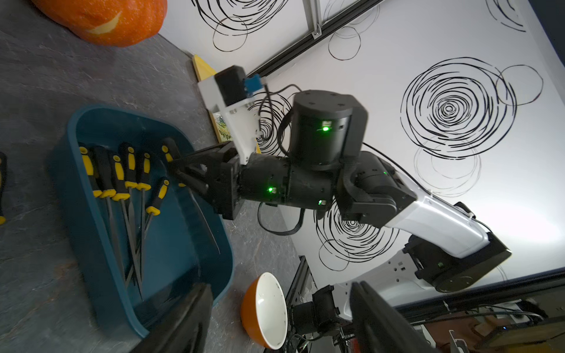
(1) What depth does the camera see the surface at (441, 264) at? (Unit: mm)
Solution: I'd estimate 330 millimeters.
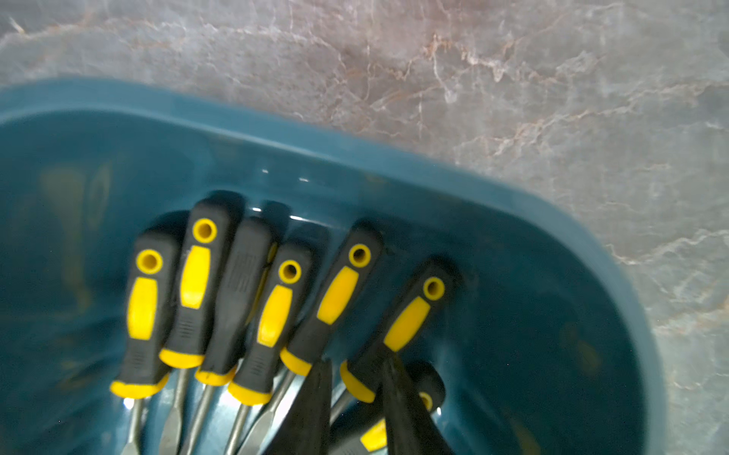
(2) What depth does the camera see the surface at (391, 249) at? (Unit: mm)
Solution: I'd estimate 107 millimeters.
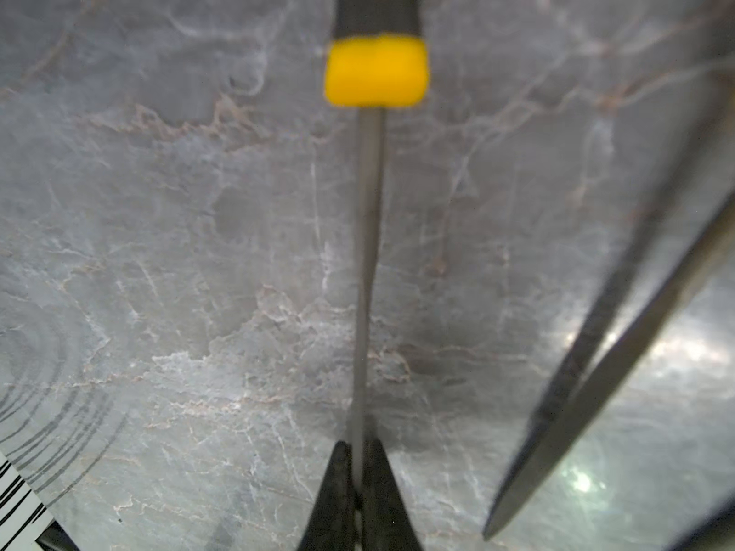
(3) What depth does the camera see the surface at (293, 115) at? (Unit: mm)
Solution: I'd estimate 62 millimeters.
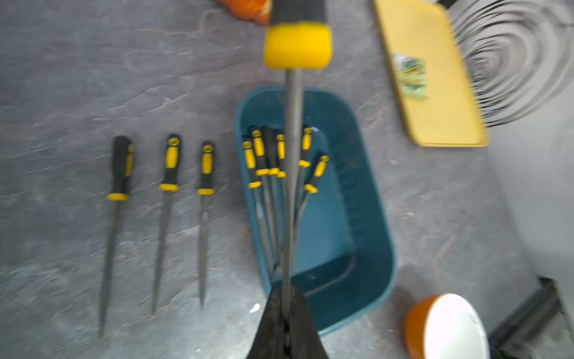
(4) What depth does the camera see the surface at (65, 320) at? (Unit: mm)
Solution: I'd estimate 174 millimeters.
